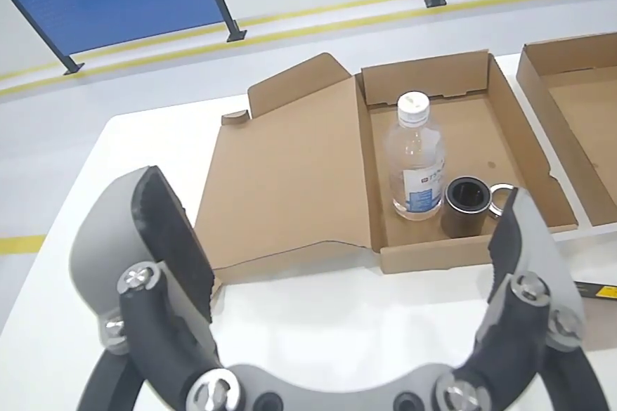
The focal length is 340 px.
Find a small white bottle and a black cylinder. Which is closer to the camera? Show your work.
Small white bottle: pixel (415, 149), depth ≈ 34.1 cm
Black cylinder: pixel (468, 196), depth ≈ 38.6 cm
Comparison: 34.1 < 38.6
Answer: small white bottle
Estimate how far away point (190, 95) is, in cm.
217.0
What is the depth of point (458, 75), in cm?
54.2
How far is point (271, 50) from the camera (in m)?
2.32
